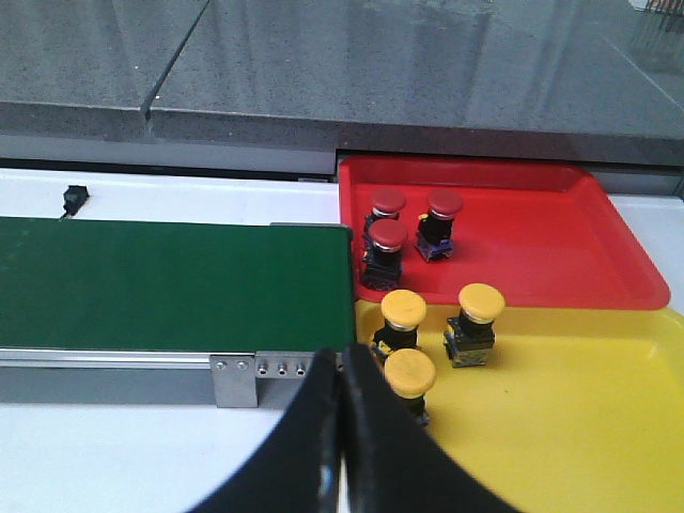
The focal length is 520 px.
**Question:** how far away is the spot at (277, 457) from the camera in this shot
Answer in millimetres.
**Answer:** 73 mm

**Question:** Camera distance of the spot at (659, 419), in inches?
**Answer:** 17.6 in

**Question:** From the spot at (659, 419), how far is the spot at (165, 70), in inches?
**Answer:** 26.1 in

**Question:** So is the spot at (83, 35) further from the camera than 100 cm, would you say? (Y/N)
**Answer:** N

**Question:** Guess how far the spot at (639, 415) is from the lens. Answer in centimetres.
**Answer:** 44.9 cm

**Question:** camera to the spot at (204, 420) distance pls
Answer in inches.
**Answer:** 16.8 in

